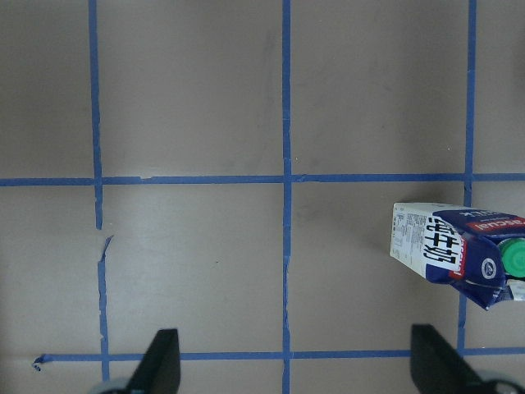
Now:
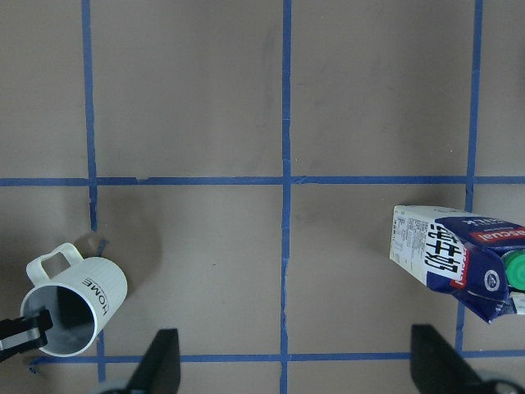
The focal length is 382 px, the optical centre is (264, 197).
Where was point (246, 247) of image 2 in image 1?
[248, 245]
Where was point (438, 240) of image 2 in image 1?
[436, 233]
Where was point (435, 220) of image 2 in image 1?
[433, 213]
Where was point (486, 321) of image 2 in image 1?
[484, 307]
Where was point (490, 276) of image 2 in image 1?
[487, 264]
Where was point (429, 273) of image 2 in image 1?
[428, 266]
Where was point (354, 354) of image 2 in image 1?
[356, 351]
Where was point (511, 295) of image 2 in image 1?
[508, 283]
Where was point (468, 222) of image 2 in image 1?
[465, 214]
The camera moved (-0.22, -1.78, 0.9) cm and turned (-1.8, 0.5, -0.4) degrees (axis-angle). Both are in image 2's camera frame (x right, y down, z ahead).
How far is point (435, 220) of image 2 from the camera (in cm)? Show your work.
Same point in image 1: (433, 213)
Lens distortion: small
With the camera's turn undone = (433, 213) rotated by (1.8, -0.5, 0.4) degrees = (429, 202)
Disparity in y = 202 - 220 = -18 px
Pixels from centre = 202 - 197 = 5 px
Depth = (focal length × move down - pixels from centre × move ahead) / disparity = (382 × (-1.78) - 5 × 0.9) / (-18) = (-679.96 - 4.5) / (-18) = -684.46 / (-18) = 38.0 cm
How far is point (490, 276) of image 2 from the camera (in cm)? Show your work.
Same point in image 1: (487, 264)
Lens distortion: small
With the camera's turn undone = (487, 264) rotated by (1.8, -0.5, 0.4) degrees = (481, 253)
Disparity in y = 253 - 276 = -23 px
Pixels from centre = 253 - 197 = 56 px
Depth = (focal length × move down - pixels from centre × move ahead) / disparity = (382 × (-1.78) - 56 × 0.9) / (-23) = (-679.96 - 50.4) / (-23) = -730.36 / (-23) = 31.8 cm
